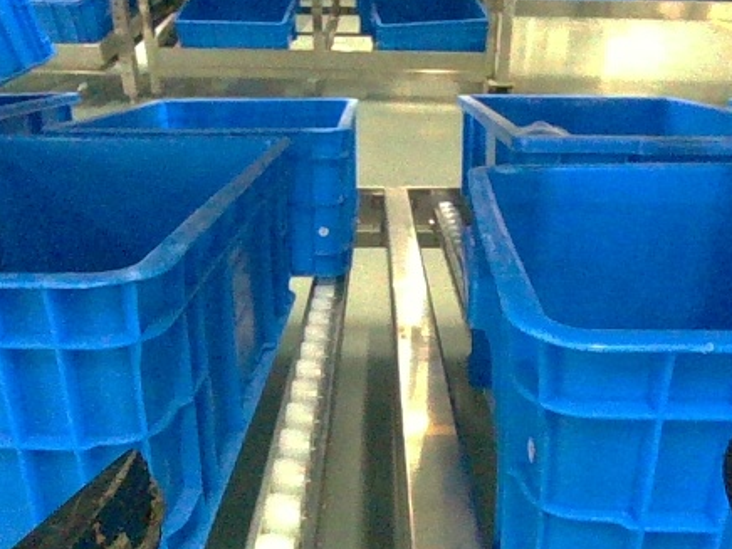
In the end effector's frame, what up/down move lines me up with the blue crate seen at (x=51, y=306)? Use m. Down: 0.060 m
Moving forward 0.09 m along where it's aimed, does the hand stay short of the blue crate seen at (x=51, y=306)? Yes
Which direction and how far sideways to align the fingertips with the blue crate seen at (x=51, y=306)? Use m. Left: 0.134 m
